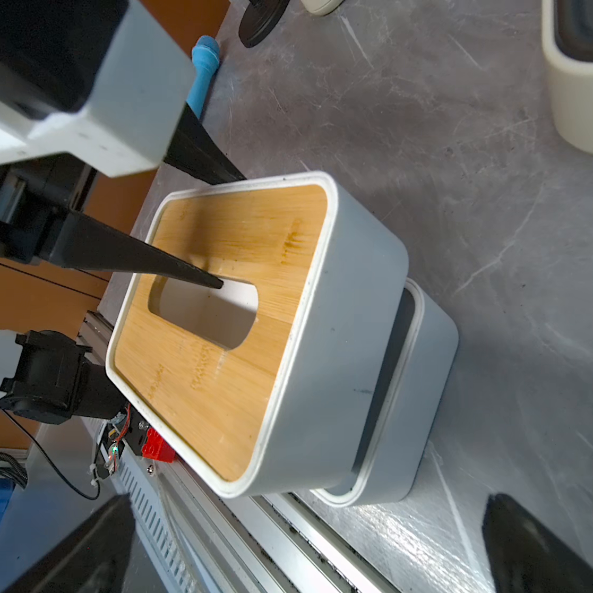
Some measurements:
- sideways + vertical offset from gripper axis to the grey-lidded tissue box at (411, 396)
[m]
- Right: 0.056 m and down: 0.043 m
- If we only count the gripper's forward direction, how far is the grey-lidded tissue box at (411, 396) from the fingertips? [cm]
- 9.8 cm
